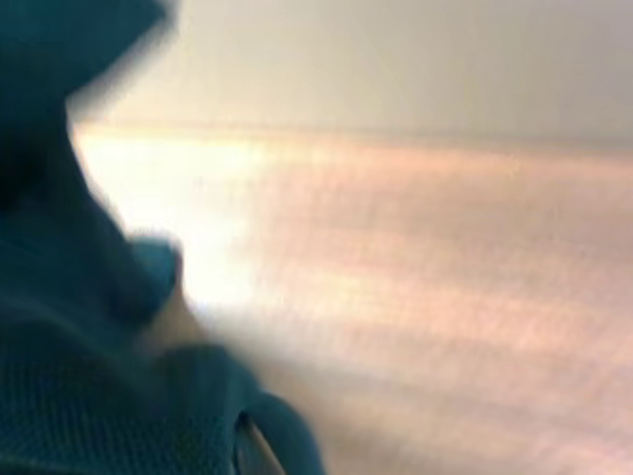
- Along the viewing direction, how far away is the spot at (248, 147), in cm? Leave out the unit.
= 56.8
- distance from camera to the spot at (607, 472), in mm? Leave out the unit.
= 357
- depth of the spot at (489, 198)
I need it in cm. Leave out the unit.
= 49.0
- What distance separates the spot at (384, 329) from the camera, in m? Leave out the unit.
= 0.428
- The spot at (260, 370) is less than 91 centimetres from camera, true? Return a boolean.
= true
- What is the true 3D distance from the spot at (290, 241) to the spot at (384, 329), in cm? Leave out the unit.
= 10.7
